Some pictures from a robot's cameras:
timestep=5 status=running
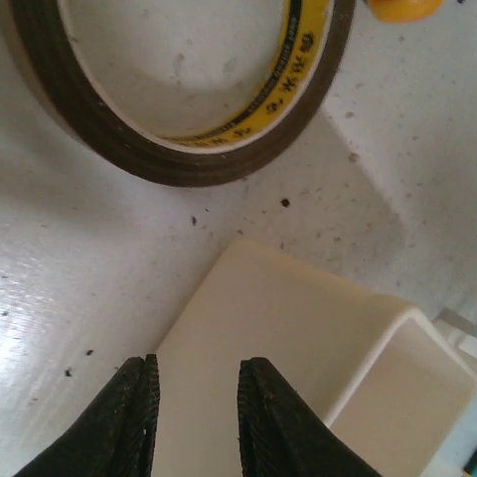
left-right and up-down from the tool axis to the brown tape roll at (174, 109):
left by 0.9 centimetres, up by 5.7 centimetres
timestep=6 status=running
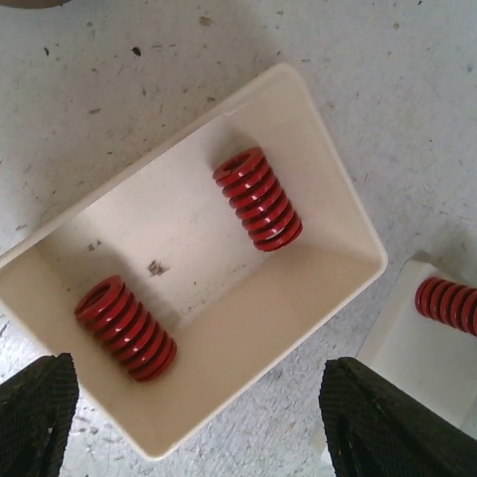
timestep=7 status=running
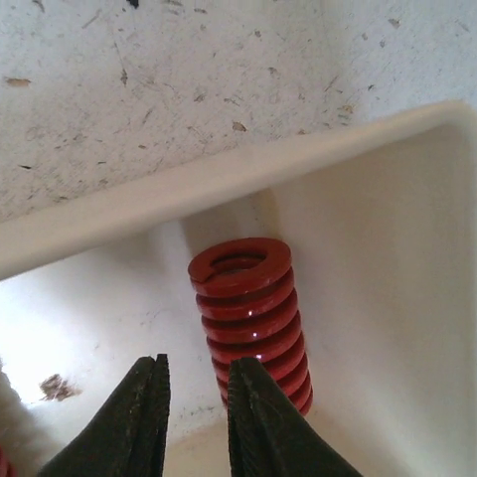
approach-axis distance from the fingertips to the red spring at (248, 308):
1.2 centimetres
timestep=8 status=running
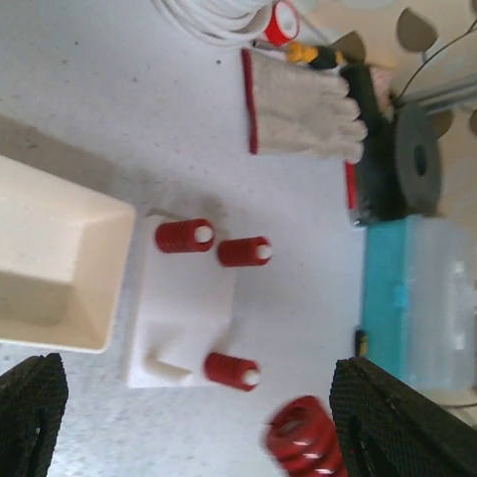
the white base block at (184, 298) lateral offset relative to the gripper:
left by 1.9 centimetres
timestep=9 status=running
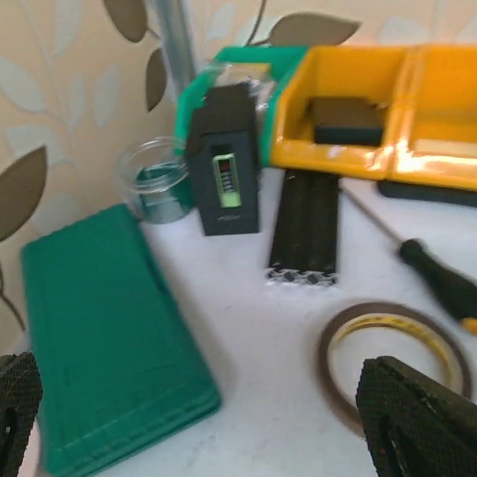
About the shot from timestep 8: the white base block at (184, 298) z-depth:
38.7 centimetres
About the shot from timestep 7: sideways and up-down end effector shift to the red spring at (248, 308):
right by 1.2 centimetres, up by 1.3 centimetres
